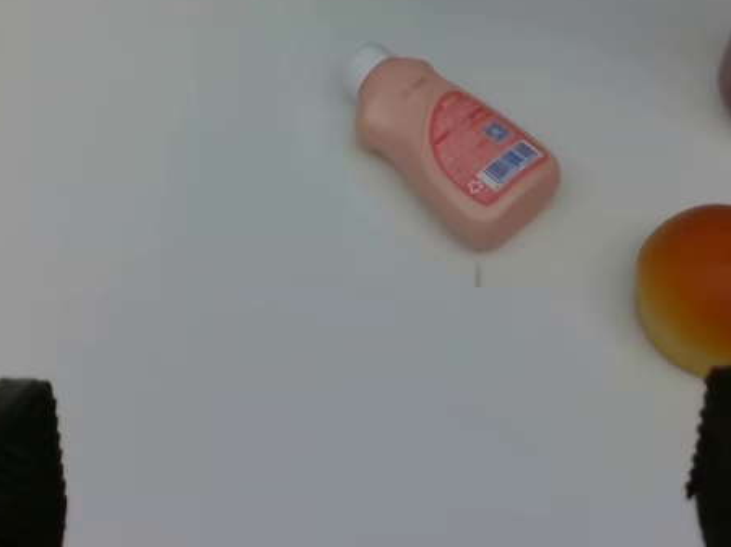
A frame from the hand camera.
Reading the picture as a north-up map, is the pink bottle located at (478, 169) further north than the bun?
yes
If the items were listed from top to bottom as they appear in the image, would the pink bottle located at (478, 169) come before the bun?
yes
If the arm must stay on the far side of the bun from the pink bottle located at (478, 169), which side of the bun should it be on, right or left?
right
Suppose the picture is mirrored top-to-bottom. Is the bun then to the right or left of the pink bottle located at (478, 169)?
right
